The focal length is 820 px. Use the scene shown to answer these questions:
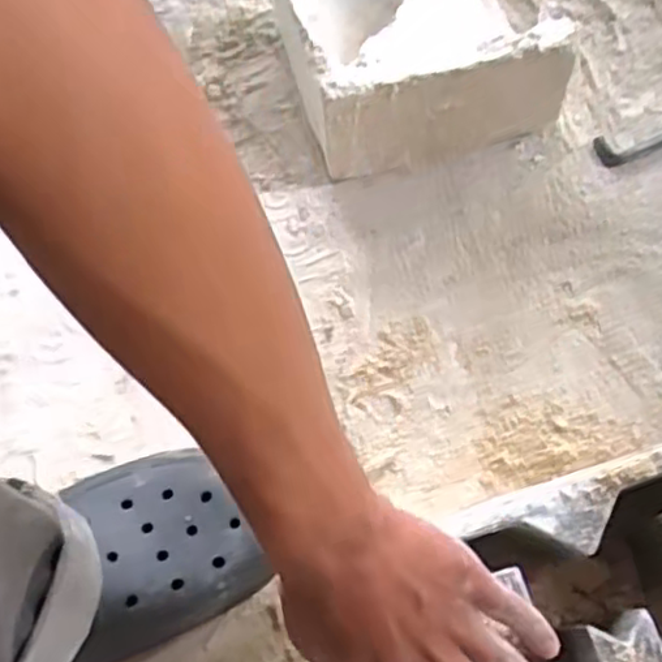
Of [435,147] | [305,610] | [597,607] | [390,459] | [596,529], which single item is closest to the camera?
[305,610]

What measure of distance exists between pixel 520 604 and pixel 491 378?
231 mm

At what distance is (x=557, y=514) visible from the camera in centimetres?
43.9

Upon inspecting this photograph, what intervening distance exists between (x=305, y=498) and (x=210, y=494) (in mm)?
207

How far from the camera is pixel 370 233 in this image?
2.145 feet

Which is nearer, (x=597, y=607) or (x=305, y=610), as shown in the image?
(x=305, y=610)

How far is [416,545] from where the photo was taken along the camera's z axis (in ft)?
1.219

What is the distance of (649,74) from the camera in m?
0.703

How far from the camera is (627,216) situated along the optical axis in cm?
64.8

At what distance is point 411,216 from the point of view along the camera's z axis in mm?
653

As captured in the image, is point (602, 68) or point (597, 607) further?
point (602, 68)

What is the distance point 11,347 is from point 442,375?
12.70 inches

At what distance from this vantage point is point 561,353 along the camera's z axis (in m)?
0.613

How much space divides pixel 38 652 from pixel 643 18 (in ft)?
2.264

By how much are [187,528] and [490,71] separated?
38.7 cm

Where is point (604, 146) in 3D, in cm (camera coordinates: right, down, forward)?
(22.6, -15.3, 67.3)

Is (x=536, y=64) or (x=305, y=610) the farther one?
(x=536, y=64)

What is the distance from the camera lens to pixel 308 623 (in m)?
0.374

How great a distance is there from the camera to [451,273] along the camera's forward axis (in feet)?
2.084

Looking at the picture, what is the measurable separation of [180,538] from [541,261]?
34.6cm

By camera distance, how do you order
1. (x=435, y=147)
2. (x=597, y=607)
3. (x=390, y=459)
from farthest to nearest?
1. (x=435, y=147)
2. (x=390, y=459)
3. (x=597, y=607)

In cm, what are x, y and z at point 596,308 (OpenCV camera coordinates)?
(20.5, -1.8, 62.6)

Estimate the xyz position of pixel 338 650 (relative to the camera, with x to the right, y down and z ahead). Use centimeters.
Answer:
(0.3, 14.9, 37.6)
